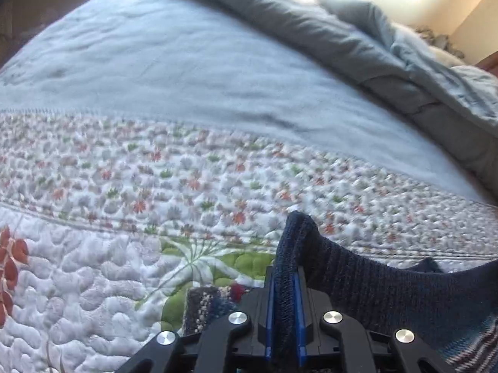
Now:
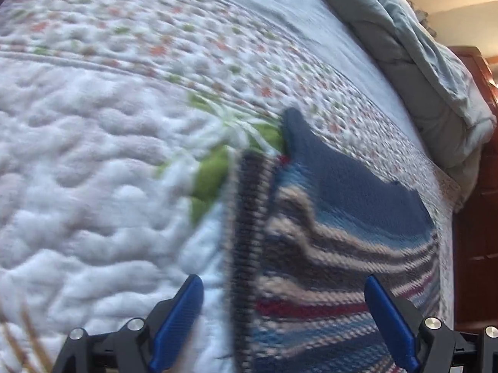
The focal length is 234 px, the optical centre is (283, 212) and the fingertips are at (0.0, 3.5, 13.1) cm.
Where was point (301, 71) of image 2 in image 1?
[288, 177]
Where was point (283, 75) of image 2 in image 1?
[262, 191]
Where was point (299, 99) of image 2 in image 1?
[280, 212]
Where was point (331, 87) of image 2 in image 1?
[331, 179]
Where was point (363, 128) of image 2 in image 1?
[377, 211]
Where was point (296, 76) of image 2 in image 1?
[281, 185]
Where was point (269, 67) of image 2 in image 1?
[247, 187]
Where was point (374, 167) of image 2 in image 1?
[395, 252]
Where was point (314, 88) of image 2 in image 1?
[303, 191]
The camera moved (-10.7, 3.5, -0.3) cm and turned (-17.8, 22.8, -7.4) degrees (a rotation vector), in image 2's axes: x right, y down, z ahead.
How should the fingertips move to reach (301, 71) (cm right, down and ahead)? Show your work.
In image 1: (288, 177)
Lens distortion: noticeable, but triangulation still works here
Corrected for the turn = (288, 177) rotated by (17.8, -22.8, 7.4) degrees = (196, 84)
Disparity in x = 196 - 301 = -105 px
Pixels from centre = 196 - 283 = -87 px
Depth = (focal length * move right - pixels from centre * move ahead) / disparity = (234 * (-10.7) - (-87) * (-0.3)) / (-105) = (-2503.8 - 26.1) / (-105) = -2529.9 / (-105) = 24.1 cm
Right of the camera ~ 2.1 cm
Down from the camera ~ -16.8 cm
Offset = (right, down, depth) - fingertips = (2.1, -16.8, 24.1) - (0.0, 3.5, 13.1) = (2.1, -20.3, 11.0) cm
If I closed now, would that point be between the fingertips? no
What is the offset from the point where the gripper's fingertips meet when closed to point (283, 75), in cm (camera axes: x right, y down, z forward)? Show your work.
In image 1: (262, 191)
Lens distortion: noticeable, but triangulation still works here
Corrected for the turn = (262, 191) rotated by (17.8, -22.8, 7.4) degrees = (161, 94)
Disparity in x = 161 - 283 = -122 px
Pixels from centre = 161 - 283 = -122 px
Depth = (focal length * move right - pixels from centre * move ahead) / disparity = (234 * (-10.7) - (-122) * (-0.3)) / (-122) = (-2503.8 - 36.6) / (-122) = -2540.4 / (-122) = 20.8 cm
Right of the camera ~ 0.0 cm
Down from the camera ~ -13.9 cm
Offset = (right, down, depth) - fingertips = (0.0, -13.9, 20.8) - (0.0, 3.5, 13.1) = (0.0, -17.4, 7.7) cm
If I closed now, would that point be between the fingertips? no
